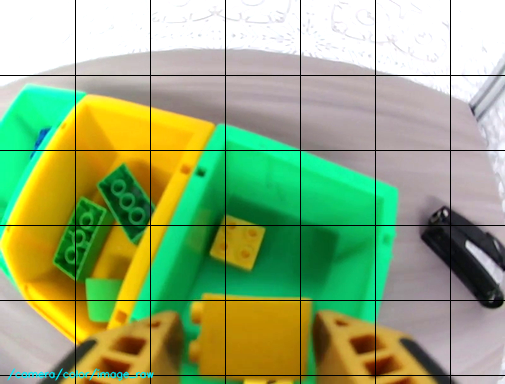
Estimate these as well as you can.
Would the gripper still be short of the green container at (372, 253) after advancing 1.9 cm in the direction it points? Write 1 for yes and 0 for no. 1
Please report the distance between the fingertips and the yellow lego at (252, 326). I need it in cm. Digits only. 1.2
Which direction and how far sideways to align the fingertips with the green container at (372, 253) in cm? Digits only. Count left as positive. -6.6
